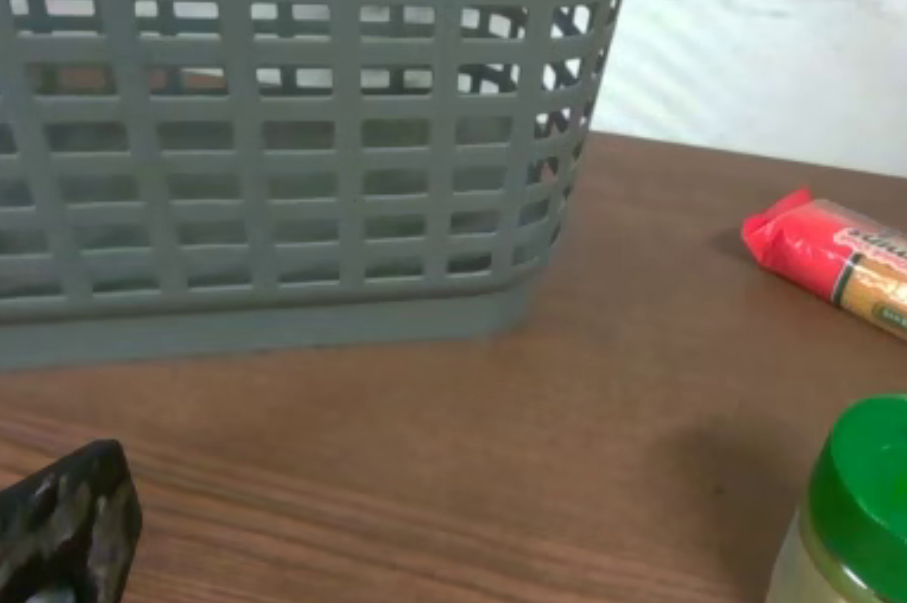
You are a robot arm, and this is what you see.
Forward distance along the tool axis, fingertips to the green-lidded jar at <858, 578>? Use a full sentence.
In the gripper's forward direction, the gap from the tips to the green-lidded jar at <858, 578> measures 7.9 cm.
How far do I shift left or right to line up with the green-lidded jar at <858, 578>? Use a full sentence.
Seen from the wrist camera, the green-lidded jar at <858, 578> is offset from the fingertips by 8.8 cm right.
